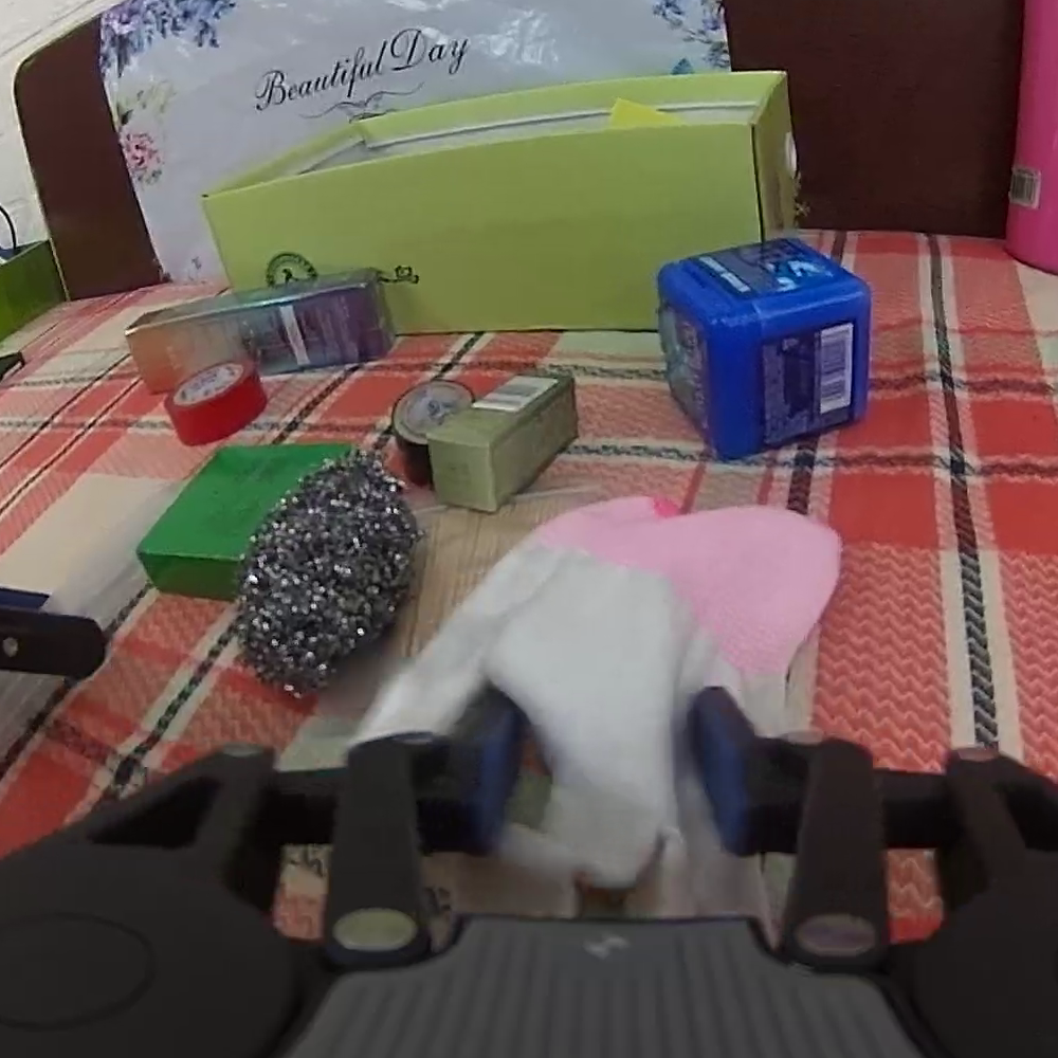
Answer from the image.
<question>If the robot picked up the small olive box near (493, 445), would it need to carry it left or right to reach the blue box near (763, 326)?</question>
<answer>right</answer>
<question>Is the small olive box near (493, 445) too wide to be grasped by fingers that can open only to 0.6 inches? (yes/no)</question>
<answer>yes</answer>
